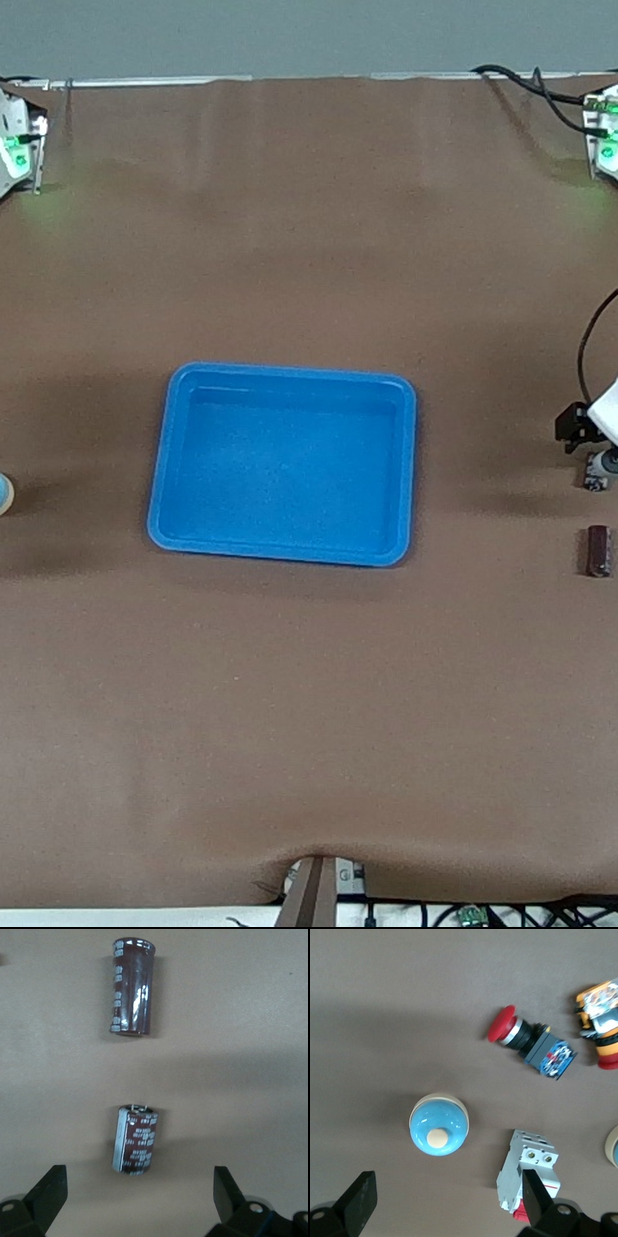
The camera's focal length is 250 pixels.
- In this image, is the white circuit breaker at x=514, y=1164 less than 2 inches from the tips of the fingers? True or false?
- False.
